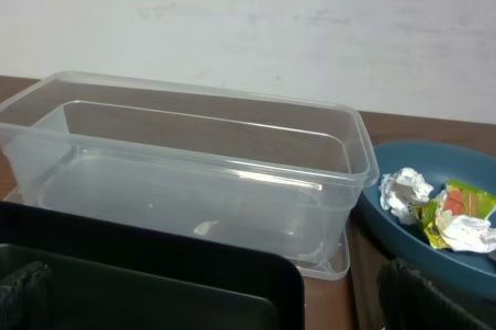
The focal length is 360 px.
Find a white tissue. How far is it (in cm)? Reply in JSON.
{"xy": [404, 189], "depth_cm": 36.1}
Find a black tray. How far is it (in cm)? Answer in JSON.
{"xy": [158, 289], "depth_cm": 28.3}
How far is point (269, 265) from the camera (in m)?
0.268
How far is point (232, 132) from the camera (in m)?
0.403
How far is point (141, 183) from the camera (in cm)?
29.2
